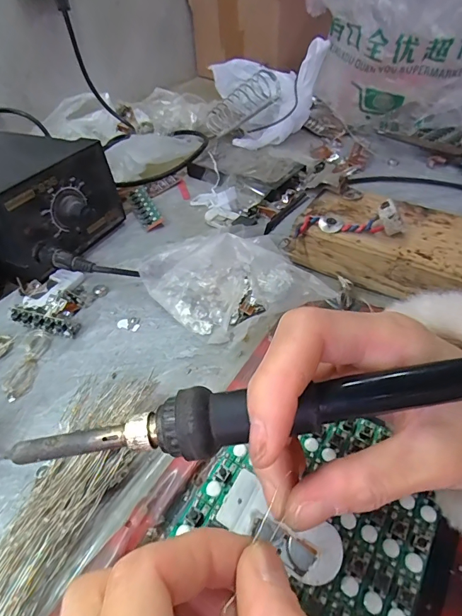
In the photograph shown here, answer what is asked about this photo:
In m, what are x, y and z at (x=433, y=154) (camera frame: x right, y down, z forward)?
(0.245, -0.185, 0.474)

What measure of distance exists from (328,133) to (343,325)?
0.466 m

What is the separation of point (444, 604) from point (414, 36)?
47.1cm

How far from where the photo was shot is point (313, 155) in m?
0.485

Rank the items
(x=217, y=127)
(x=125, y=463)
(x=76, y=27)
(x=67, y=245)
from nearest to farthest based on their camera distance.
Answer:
(x=125, y=463)
(x=67, y=245)
(x=217, y=127)
(x=76, y=27)

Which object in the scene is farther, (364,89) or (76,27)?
(76,27)

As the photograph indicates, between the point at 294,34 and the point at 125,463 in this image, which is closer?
the point at 125,463

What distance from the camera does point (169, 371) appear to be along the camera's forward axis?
27.1 cm

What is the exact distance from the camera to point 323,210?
1.092 feet

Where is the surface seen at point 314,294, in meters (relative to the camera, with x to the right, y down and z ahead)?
(0.055, -0.009, 0.265)

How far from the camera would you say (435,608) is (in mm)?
179

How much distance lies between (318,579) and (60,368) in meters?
0.202

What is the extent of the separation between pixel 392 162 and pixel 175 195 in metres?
0.265

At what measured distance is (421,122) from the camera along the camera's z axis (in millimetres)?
500

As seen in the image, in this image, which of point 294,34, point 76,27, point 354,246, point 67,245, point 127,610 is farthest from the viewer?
point 294,34

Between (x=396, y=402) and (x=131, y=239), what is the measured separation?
309 mm

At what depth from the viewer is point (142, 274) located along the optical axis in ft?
1.056

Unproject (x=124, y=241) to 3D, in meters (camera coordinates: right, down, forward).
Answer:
(-0.101, -0.063, 0.378)

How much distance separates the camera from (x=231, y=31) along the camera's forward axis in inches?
25.28

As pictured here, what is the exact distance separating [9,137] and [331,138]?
37.3 centimetres

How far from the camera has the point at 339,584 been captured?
0.163 m

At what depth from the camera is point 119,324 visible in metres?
0.305

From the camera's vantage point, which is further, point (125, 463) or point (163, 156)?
point (163, 156)
